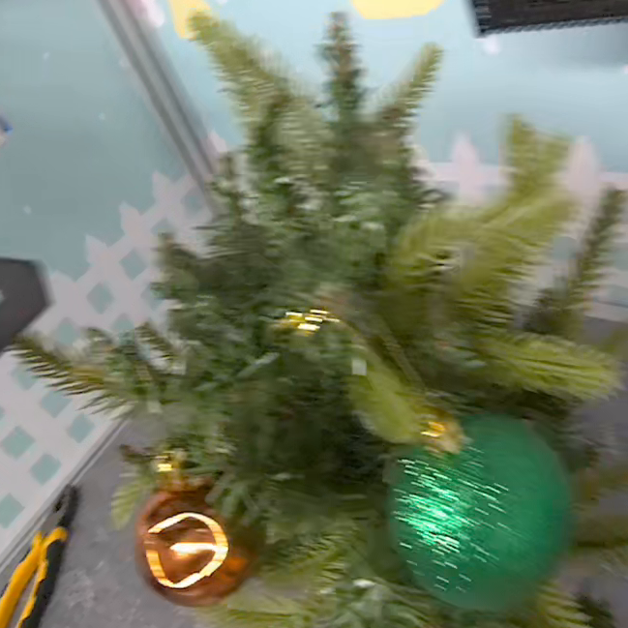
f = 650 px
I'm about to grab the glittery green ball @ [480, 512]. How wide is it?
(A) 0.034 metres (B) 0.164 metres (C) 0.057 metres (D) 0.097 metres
C
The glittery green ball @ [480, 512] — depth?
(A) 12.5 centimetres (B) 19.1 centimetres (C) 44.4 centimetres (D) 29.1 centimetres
B
